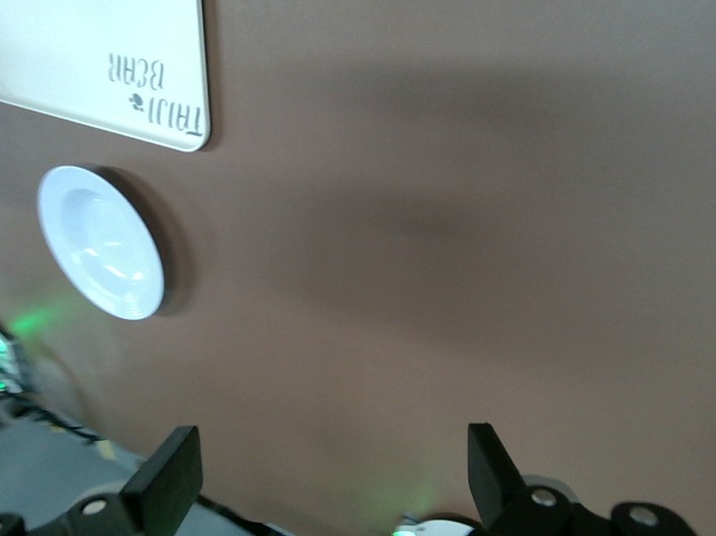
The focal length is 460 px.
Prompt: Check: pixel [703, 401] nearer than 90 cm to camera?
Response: Yes.

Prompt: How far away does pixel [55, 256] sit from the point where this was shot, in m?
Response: Its depth is about 0.667 m.

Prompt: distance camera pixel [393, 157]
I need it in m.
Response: Looks like 0.399 m.

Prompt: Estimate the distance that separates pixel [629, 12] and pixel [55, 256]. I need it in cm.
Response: Roughly 74.0 cm.

